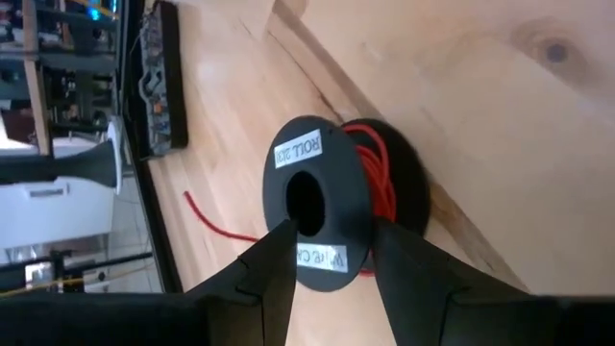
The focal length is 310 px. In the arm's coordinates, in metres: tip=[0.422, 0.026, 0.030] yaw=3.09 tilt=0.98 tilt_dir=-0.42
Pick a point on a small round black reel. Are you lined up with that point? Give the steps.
Small round black reel: pixel (317, 204)
Going straight down, the gripper lands at: (339, 230)
Offset right in the image ≈ -0.017 m
Offset up in the image ≈ 0.007 m
Image right, in the arm's axes = (cos(yaw), sin(yaw)) = (cos(3.09), sin(3.09)) = (-0.999, 0.052)
Image up, in the arm's axes = (-sin(yaw), cos(yaw)) = (-0.052, -0.999)
Move = offset right × image right + offset up × image up = -0.017 × (-0.999, 0.052) + 0.007 × (-0.052, -0.999) = (0.017, -0.008) m
Target = tip + move = (0.422, 0.026) + (0.017, -0.008) = (0.439, 0.018) m
Distance to move = √(0.017² + (-0.008)²) = 0.019 m
Lined up (within 0.02 m)? 0.019 < 0.02, so yes
